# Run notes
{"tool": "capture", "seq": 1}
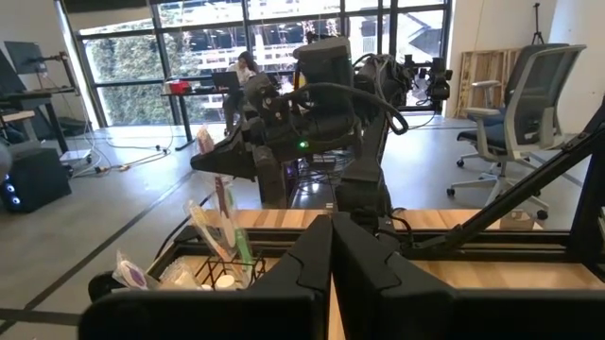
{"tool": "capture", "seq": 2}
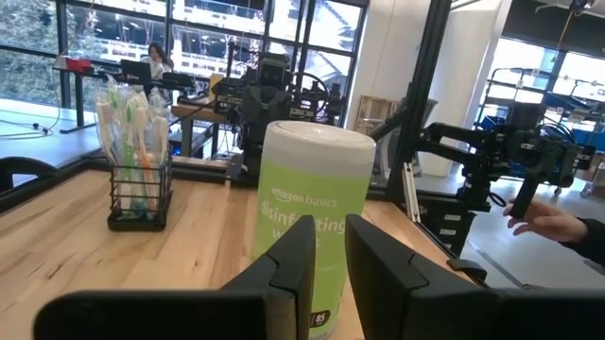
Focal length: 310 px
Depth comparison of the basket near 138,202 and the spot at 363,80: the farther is the spot at 363,80.
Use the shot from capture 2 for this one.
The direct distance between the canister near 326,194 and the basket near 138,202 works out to 0.33 meters.
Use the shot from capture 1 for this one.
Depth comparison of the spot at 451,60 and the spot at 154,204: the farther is the spot at 451,60.
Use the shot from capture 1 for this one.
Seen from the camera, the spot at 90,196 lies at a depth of 2.99 meters.
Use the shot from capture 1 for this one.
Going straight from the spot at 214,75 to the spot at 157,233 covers 2.22 meters.
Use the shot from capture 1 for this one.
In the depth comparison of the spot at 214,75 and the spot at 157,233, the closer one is the spot at 157,233.
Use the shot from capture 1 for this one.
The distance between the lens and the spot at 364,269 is 0.07 meters.
